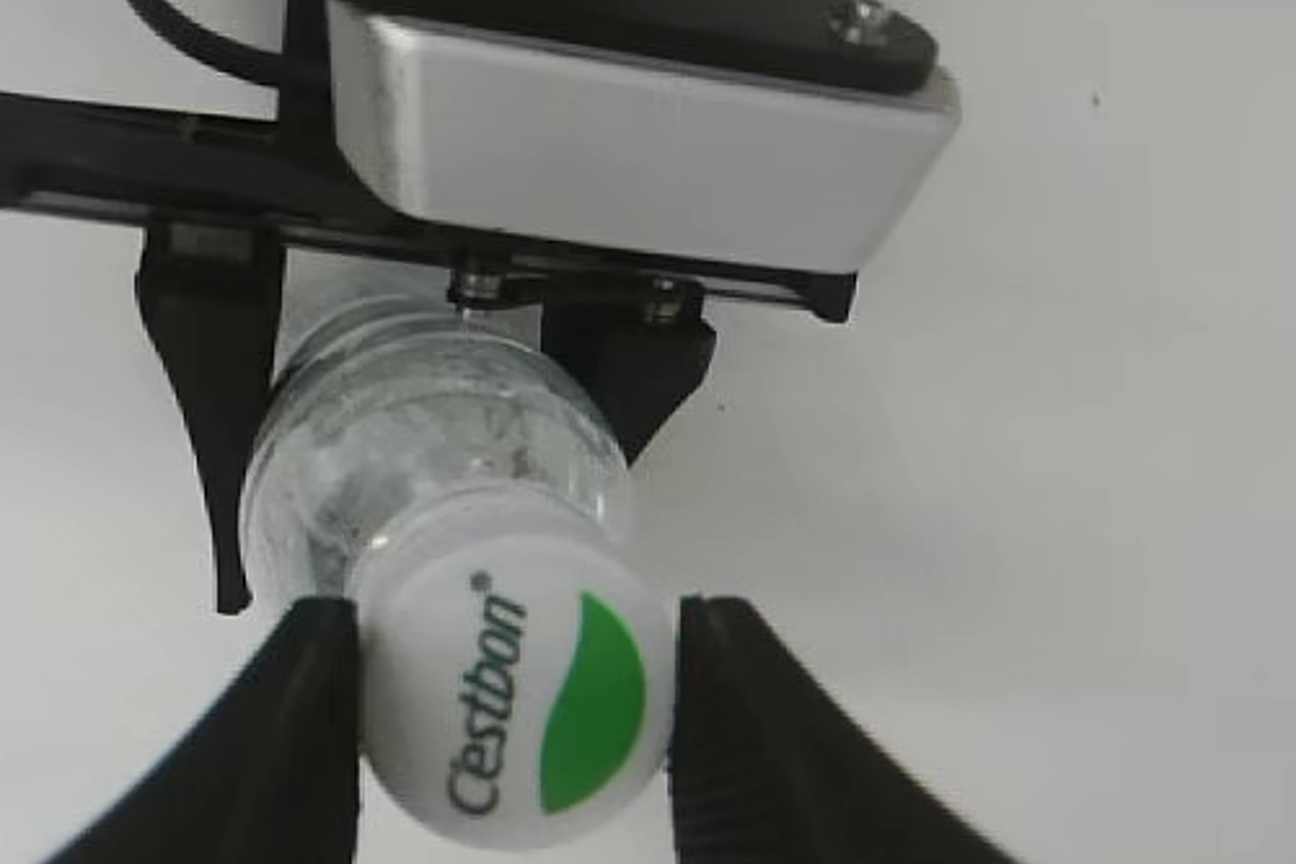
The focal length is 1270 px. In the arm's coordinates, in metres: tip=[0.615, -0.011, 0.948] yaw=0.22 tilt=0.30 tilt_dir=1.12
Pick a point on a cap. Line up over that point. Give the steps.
Cap: at (521, 689)
Where the gripper would land: (522, 694)
Error right in the image ≈ -0.004 m
Error up in the image ≈ 0.007 m
Image right, in the arm's axes = (cos(yaw), sin(yaw)) = (cos(0.22), sin(0.22)) = (0.976, 0.218)
Image up, in the arm's axes = (-sin(yaw), cos(yaw)) = (-0.218, 0.976)
Move = error right * image right + error up * image up = -0.004 * (0.976, 0.218) + 0.007 * (-0.218, 0.976) = (-0.005, 0.006) m
Target = tip + move = (0.615, -0.011) + (-0.005, 0.006) = (0.610, -0.005) m
Distance to move = sqrt((-0.005)^2 + 0.006^2) = 0.008 m
Lined up before the move (within 0.02 m)? 0.008 < 0.02, so yes
